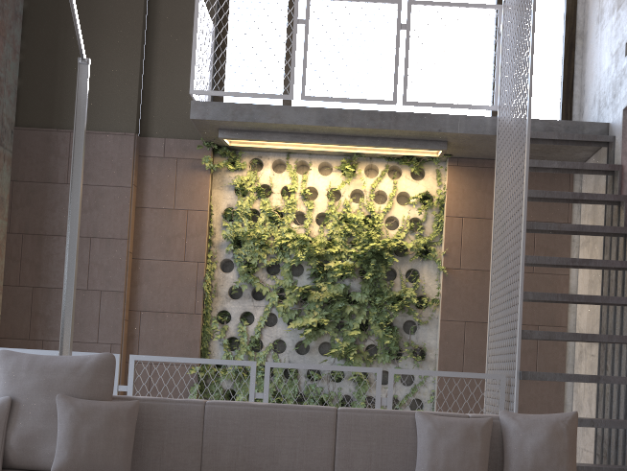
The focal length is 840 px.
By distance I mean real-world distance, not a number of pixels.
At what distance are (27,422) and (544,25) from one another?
672 cm

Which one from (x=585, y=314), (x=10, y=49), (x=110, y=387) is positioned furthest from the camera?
(x=10, y=49)

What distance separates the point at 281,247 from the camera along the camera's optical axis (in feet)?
27.5

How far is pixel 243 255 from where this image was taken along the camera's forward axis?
8.31 m

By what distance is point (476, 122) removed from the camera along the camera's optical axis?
744 cm

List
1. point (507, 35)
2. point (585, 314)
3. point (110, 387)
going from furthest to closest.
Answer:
point (585, 314) → point (507, 35) → point (110, 387)

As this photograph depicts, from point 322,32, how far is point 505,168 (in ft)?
9.28

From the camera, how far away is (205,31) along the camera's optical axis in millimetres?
8143

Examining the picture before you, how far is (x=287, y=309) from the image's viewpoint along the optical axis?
8136mm

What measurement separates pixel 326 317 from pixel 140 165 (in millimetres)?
2336

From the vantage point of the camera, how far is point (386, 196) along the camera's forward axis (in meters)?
8.44

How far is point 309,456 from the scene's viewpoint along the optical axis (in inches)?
151

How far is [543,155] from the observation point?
7959 mm

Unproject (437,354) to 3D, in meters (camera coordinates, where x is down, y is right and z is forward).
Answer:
(1.14, 1.20, 7.99)

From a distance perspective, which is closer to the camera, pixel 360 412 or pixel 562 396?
pixel 360 412

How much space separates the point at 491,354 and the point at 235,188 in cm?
313

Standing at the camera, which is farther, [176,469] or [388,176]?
[388,176]

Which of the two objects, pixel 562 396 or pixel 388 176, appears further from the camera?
pixel 388 176

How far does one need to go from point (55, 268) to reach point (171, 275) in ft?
3.56

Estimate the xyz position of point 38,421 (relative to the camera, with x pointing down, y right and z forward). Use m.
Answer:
(0.82, -1.21, 3.71)

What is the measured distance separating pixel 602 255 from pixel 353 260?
2312 millimetres

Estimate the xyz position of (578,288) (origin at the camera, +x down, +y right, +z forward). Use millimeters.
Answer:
(502, 2542, 7947)

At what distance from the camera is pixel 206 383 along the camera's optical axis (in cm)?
817
